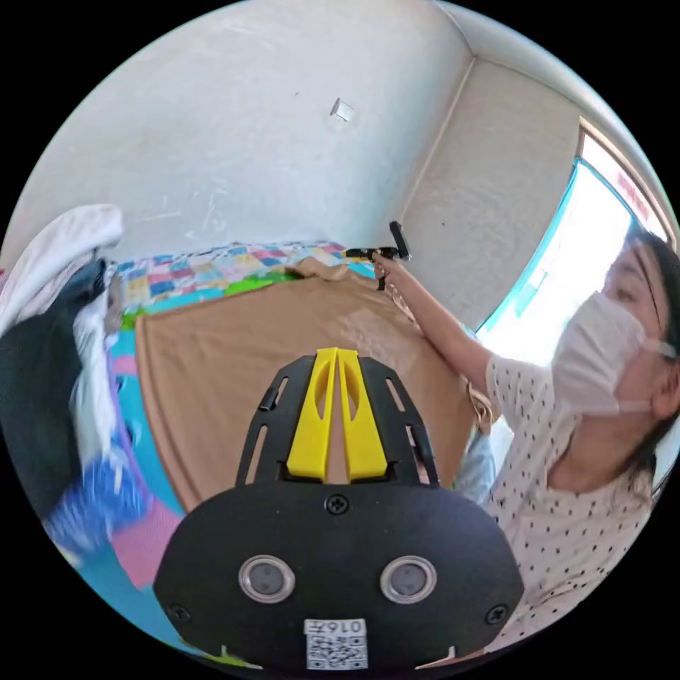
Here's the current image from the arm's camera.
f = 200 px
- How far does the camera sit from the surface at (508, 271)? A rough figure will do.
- 115 centimetres
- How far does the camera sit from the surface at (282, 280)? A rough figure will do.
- 59 centimetres
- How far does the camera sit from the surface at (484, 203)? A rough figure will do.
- 105 centimetres
